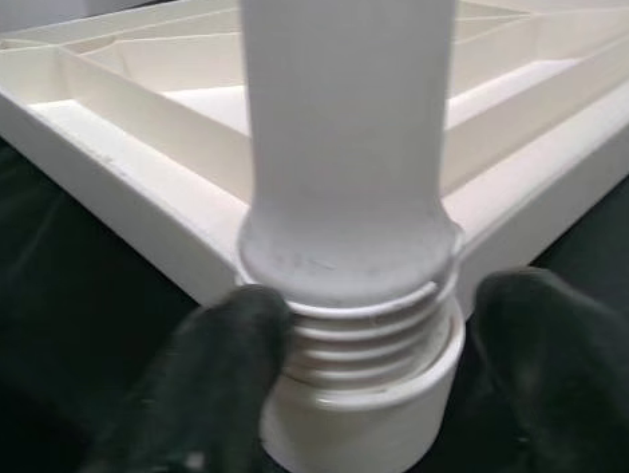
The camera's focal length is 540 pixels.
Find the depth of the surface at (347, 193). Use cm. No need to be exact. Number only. 8
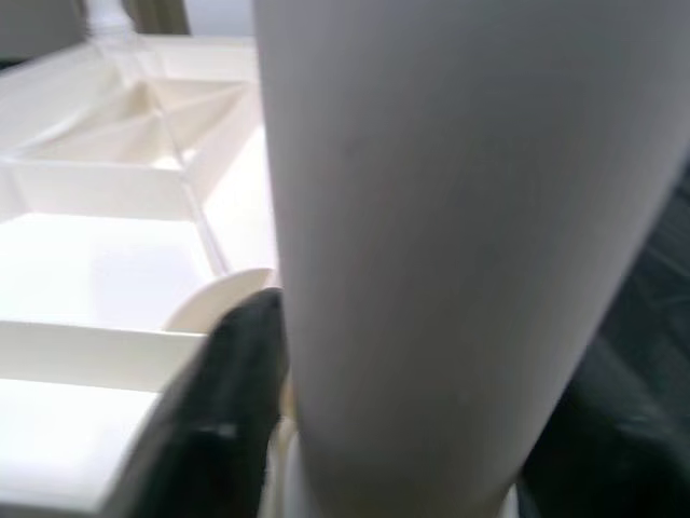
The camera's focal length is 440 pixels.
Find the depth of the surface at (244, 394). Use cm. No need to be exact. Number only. 6
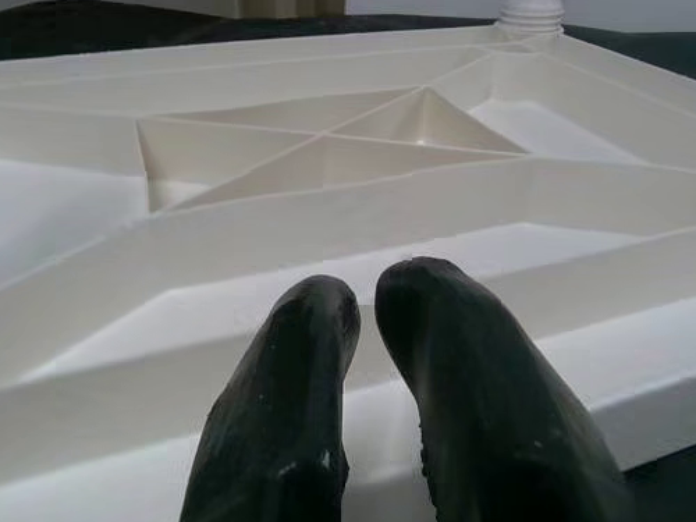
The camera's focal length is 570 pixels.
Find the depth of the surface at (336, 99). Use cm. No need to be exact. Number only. 28
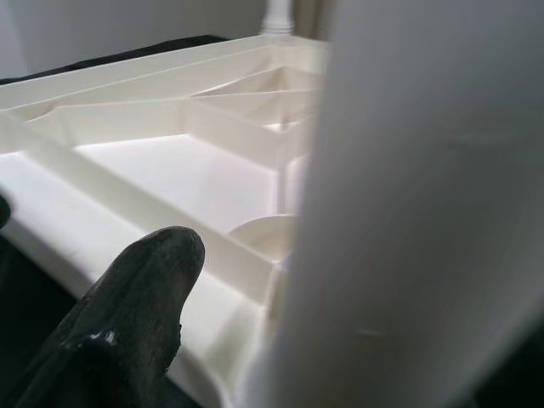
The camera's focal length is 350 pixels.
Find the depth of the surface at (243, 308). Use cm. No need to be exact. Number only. 13
